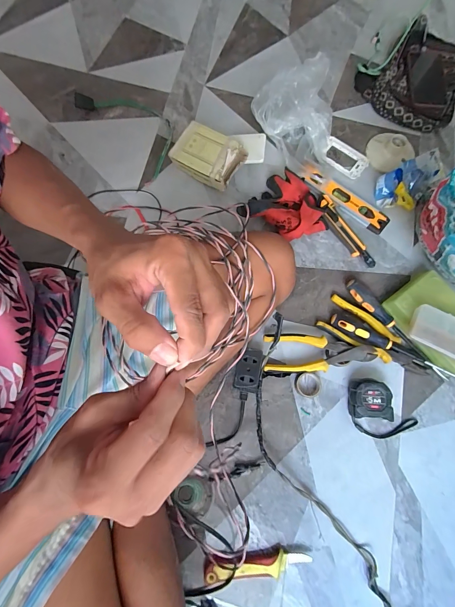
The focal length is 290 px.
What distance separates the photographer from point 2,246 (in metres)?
0.32

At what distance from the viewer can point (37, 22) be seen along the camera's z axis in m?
0.76

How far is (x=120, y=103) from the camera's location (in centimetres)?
69.3

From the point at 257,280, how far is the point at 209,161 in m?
0.30

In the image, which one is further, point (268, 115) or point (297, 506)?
point (268, 115)

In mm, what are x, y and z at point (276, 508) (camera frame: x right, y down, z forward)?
(82, 342, 483)

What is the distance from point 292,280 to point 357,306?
0.552ft

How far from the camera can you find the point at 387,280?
23.19 inches

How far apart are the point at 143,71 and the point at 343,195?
58.9 centimetres

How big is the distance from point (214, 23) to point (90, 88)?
1.259ft

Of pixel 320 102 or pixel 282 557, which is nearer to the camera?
pixel 282 557

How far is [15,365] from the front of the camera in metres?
0.32

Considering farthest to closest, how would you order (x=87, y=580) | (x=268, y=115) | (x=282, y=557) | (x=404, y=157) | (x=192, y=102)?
(x=192, y=102) → (x=404, y=157) → (x=268, y=115) → (x=282, y=557) → (x=87, y=580)

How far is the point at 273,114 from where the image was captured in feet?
1.90

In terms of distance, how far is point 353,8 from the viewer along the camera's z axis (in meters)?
0.79

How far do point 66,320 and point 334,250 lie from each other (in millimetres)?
513

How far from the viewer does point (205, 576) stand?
1.471 feet

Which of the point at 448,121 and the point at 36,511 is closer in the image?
the point at 36,511

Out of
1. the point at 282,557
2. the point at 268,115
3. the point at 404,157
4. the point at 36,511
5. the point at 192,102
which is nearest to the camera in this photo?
the point at 36,511

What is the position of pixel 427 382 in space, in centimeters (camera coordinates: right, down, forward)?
(36.8, 14.6, 53.8)

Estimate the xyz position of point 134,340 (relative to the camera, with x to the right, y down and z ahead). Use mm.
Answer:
(-56, 22, 172)

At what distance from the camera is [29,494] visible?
0.653ft

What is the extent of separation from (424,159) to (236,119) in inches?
16.44
